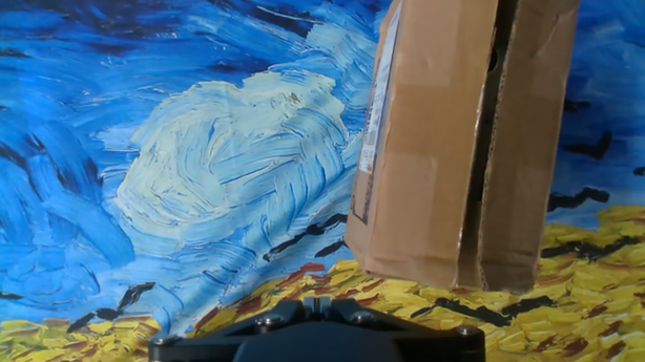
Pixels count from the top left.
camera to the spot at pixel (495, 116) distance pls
28.7 cm
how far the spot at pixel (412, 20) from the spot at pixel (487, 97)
6.9 cm
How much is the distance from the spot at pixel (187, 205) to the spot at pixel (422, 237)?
23.7 cm
